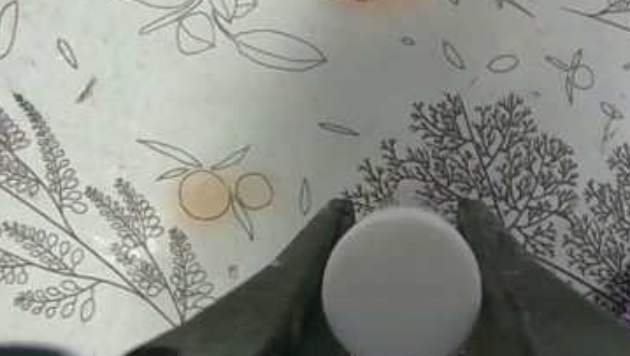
Determine whether the surface at (62,60) or the surface at (443,260) is closer to the camera. Answer in JSON.
Answer: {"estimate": "surface at (443,260)"}
What depth would a depth sensor at the camera report for the surface at (69,311) in centimetres? Roughly is fine. Answer in JSON.
Answer: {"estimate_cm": 17}
Quick one: the surface at (629,130) or the surface at (523,314), which is farther out from the camera? Answer in JSON.
Answer: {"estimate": "surface at (629,130)"}
